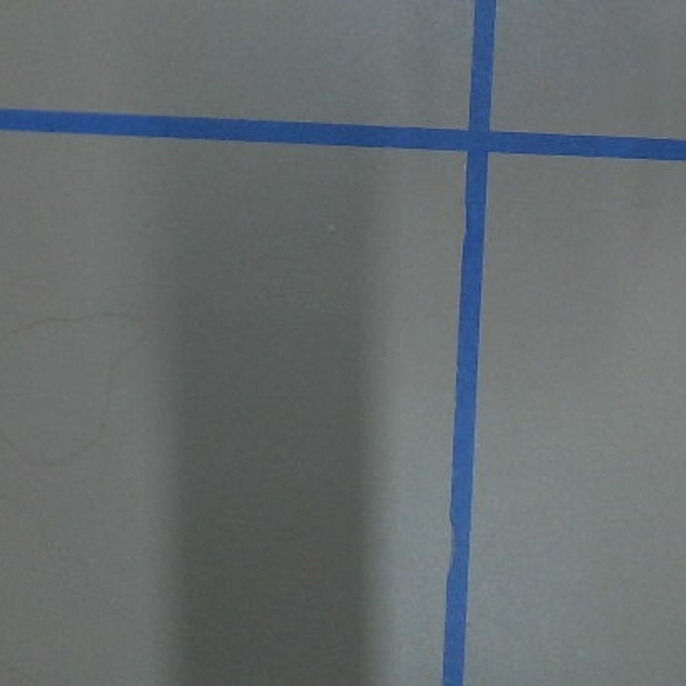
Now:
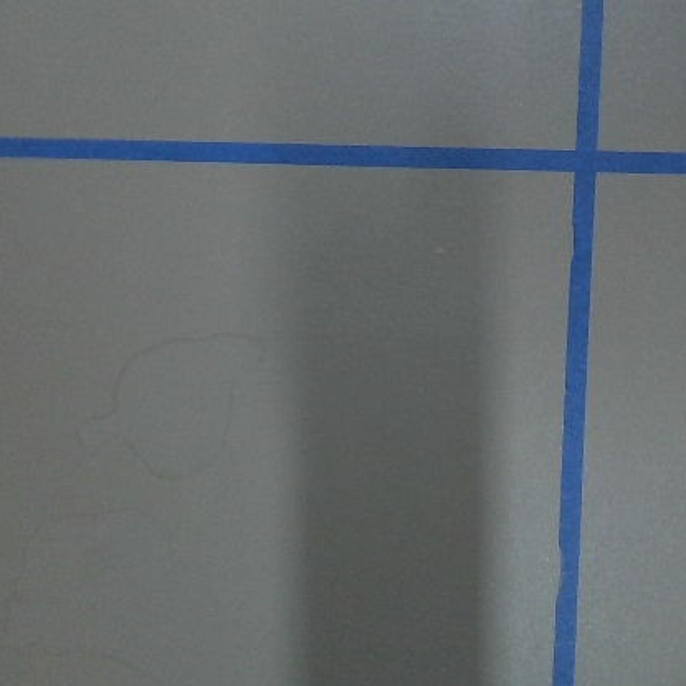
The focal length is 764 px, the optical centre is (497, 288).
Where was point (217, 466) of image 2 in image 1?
[95, 451]
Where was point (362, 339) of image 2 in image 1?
[251, 318]
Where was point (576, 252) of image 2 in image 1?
[468, 230]
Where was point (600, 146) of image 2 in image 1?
[493, 126]
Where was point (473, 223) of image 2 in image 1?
[366, 201]
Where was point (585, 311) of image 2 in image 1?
[478, 289]
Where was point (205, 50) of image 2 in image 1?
[83, 15]
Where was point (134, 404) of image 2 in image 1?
[4, 386]
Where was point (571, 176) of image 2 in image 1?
[463, 155]
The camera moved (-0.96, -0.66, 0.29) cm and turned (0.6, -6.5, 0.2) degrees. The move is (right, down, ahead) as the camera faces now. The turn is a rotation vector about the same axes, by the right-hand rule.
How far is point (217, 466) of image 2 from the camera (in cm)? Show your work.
In image 1: (95, 451)
Lens distortion: small
Corrected for the turn = (95, 451) rotated by (-0.6, 6.5, -0.2) degrees = (200, 452)
Shift in x = 200 - 217 = -17 px
Pixels from centre = 200 - 497 = -297 px
Depth = (focal length * move right - pixels from centre * move ahead) / shift = (764 * (-0.96) - (-297) * 0.29) / (-17) = (-733.44 - (-86.13)) / (-17) = -647.31 / (-17) = 38.1 cm
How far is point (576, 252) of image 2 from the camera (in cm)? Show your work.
In image 1: (468, 230)
Lens distortion: small
Corrected for the turn = (468, 230) rotated by (-0.6, 6.5, -0.2) degrees = (555, 238)
Shift in x = 555 - 576 = -21 px
Pixels from centre = 555 - 497 = 58 px
Depth = (focal length * move right - pixels from centre * move ahead) / shift = (764 * (-0.96) - 58 * 0.29) / (-21) = (-733.44 - 16.82) / (-21) = -750.26 / (-21) = 35.7 cm
